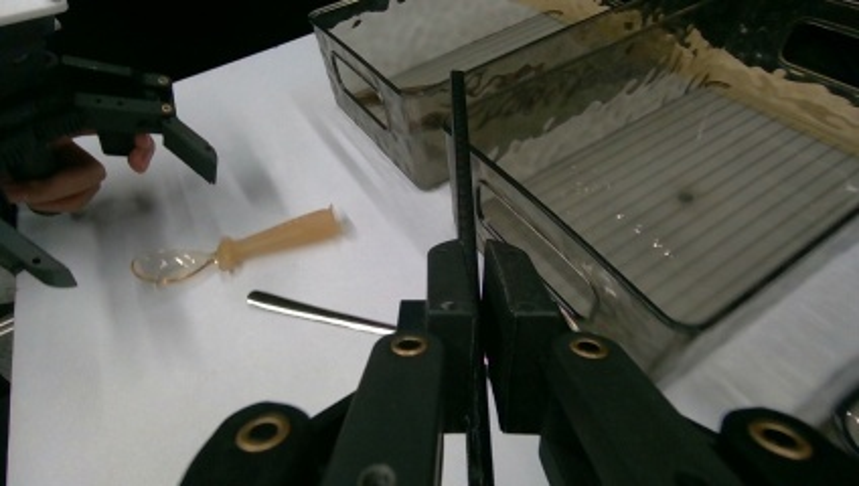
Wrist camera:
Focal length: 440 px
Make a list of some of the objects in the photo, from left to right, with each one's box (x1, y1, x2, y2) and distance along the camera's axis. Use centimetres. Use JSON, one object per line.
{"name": "beige handled clear spoon", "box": [132, 207, 340, 286], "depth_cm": 28.7}
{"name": "silver metal utensil", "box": [247, 290, 395, 334], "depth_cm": 26.0}
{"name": "clear gray plastic bin", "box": [310, 0, 620, 190], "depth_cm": 39.7}
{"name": "clear gray plastic bin", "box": [468, 0, 859, 377], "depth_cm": 29.0}

